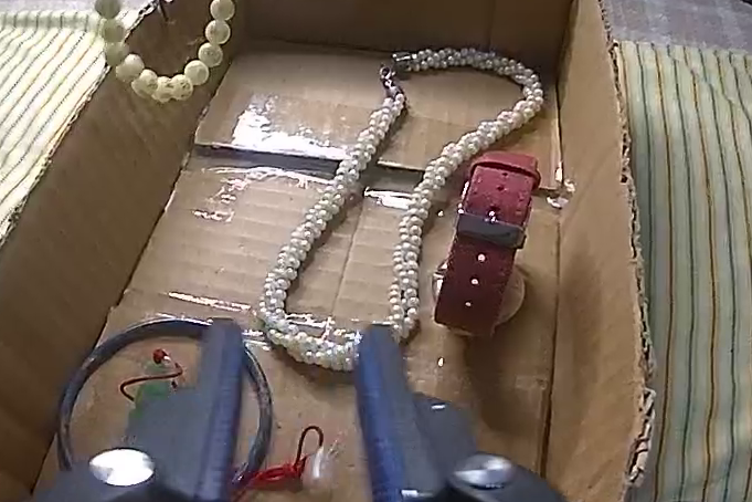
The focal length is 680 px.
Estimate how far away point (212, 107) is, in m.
0.309
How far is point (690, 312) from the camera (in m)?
0.214
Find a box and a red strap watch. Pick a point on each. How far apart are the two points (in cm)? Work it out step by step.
Box: at (158, 208), depth ≈ 27.0 cm
Red strap watch: at (501, 177), depth ≈ 19.4 cm
Offset across the image ≈ 11.6 cm
Depth offset = 27.0 − 19.4 = 7.6 cm
Distance = √(offset across the image² + depth offset²) = √(11.6² + 7.6²) = 13.9 cm
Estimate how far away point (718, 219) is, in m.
0.238
